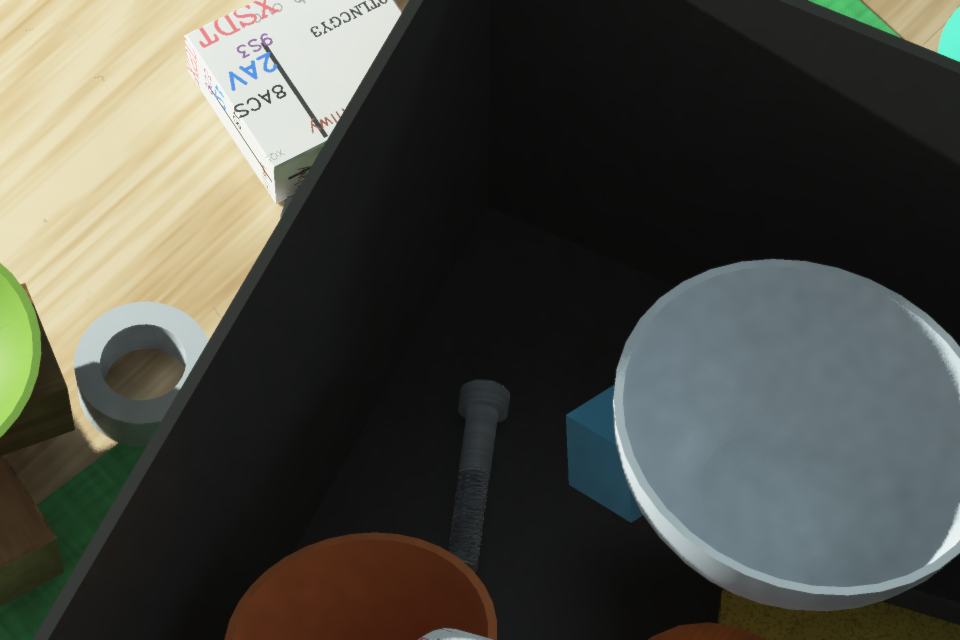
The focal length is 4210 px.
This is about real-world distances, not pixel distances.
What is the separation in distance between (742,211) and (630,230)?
0.06 metres

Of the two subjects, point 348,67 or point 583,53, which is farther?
point 348,67

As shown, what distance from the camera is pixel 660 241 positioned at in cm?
157.1

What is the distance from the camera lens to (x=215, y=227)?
1.61 meters

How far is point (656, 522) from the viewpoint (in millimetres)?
1349

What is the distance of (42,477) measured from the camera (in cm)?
155.9

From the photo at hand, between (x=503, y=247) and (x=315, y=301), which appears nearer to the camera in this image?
(x=315, y=301)

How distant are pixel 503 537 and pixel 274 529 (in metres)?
0.09

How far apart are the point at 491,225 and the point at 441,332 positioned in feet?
0.17

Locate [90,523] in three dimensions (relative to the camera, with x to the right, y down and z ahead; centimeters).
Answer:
(-14.3, 7.5, 154.9)

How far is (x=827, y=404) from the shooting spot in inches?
56.21

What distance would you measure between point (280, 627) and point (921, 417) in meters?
0.23

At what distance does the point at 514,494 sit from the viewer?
155.2 cm

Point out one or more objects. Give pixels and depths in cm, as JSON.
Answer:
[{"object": "bolt", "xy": [475, 464], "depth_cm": 154.1}, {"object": "bowl", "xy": [794, 433], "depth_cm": 142.5}]

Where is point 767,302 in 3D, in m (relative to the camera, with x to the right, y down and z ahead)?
(0.097, -0.006, 1.416)

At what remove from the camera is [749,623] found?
148.7 centimetres

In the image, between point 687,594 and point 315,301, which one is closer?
point 315,301

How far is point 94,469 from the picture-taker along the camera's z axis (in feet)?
5.12
